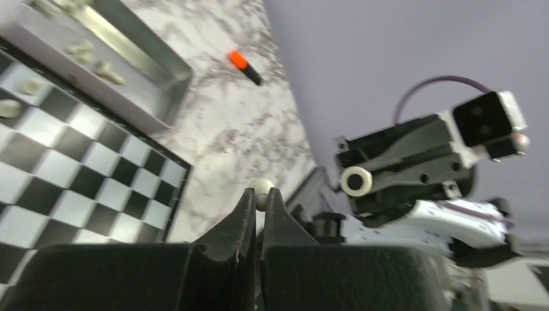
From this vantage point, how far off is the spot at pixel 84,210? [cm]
Approx. 30.6 cm
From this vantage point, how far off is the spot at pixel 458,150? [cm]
Approx. 25.0 cm
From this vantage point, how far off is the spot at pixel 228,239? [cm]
Approx. 8.1 cm
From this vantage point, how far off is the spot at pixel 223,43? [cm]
Approx. 57.7 cm
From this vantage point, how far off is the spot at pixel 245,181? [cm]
Approx. 57.0 cm
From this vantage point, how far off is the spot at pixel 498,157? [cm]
Approx. 24.2 cm
